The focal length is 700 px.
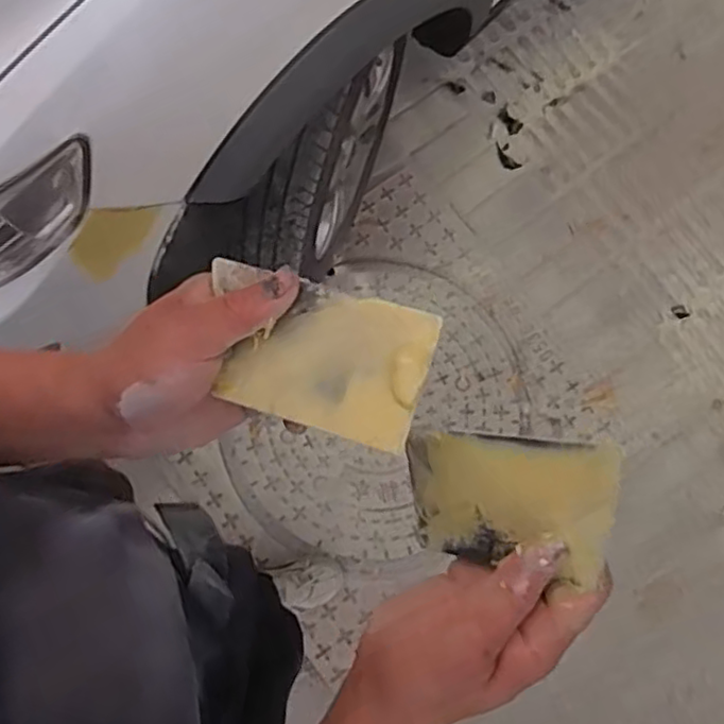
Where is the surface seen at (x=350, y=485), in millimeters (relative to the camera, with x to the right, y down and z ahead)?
(-24, 265, 1489)

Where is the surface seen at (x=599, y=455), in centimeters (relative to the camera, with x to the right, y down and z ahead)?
(10.9, 4.3, 31.9)

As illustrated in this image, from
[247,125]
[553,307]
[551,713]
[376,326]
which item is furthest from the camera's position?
[553,307]

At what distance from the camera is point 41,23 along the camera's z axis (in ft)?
2.387

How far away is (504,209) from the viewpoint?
1633 millimetres

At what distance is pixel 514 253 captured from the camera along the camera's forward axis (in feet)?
5.297

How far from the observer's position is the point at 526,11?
1.726 m

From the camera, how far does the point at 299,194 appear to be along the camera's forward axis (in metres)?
1.102

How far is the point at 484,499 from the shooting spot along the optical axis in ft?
1.239

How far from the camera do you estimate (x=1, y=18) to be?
72.9 centimetres

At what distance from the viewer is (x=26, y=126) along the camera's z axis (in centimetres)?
75.1

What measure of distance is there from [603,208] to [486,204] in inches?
10.89

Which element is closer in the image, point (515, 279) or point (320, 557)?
point (320, 557)

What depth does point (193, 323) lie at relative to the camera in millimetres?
359

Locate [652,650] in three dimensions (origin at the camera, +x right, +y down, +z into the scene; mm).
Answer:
(602, 598, 1442)

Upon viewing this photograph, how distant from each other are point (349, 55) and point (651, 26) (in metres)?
1.189

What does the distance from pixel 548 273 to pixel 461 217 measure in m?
0.240

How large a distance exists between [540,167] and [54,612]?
1577 mm

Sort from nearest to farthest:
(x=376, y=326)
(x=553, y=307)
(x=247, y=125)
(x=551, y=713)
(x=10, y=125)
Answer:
(x=376, y=326), (x=10, y=125), (x=247, y=125), (x=551, y=713), (x=553, y=307)

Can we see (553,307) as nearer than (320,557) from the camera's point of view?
No

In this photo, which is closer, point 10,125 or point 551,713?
point 10,125

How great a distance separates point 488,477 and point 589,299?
1327 millimetres

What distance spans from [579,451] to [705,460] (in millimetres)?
1400
